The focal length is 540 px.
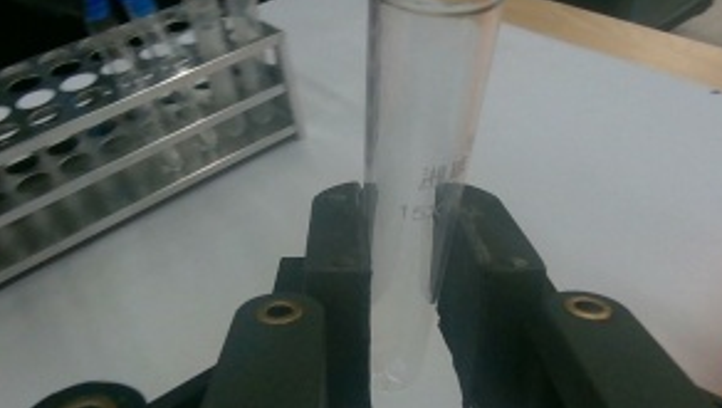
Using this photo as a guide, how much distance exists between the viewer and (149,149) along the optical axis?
11.86 inches

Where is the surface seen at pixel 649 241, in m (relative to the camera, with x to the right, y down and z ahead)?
(0.141, 0.018, 0.261)

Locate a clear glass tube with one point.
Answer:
[428,149]

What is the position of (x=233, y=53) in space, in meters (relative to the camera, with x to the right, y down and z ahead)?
(-0.071, -0.084, 0.305)

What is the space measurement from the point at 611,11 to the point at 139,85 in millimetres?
1466

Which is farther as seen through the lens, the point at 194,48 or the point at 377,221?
the point at 194,48

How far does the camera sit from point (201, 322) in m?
0.25

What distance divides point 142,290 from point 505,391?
0.23m

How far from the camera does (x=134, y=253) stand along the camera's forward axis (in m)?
0.29

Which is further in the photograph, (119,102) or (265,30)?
(265,30)

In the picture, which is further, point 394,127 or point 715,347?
point 715,347

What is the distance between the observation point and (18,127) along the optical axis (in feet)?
0.89

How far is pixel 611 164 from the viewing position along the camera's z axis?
1.011 feet

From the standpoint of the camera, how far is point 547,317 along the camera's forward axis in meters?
0.07

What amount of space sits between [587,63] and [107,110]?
323 mm

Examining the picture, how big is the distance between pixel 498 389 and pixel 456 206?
29mm

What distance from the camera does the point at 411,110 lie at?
68 mm

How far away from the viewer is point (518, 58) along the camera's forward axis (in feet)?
1.36
